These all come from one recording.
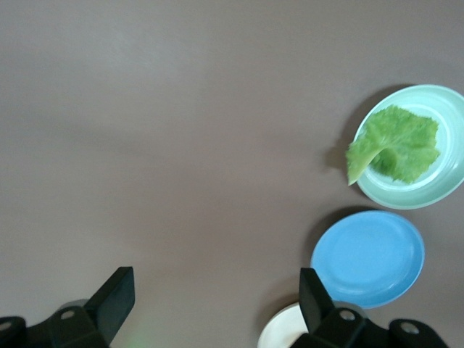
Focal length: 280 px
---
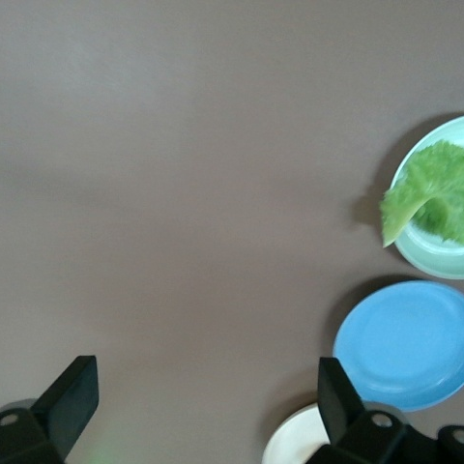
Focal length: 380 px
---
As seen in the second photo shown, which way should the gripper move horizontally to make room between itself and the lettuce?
Left.
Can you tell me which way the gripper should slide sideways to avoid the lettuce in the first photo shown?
Left.
